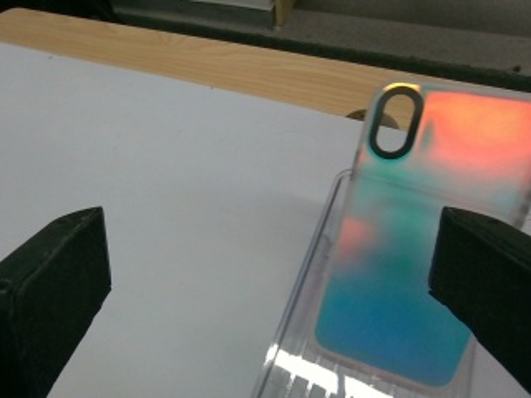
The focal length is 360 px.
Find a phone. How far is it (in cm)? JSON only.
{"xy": [465, 161], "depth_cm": 15.3}
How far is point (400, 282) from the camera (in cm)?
17.1
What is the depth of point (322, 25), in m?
1.384
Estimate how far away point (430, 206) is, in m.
0.160
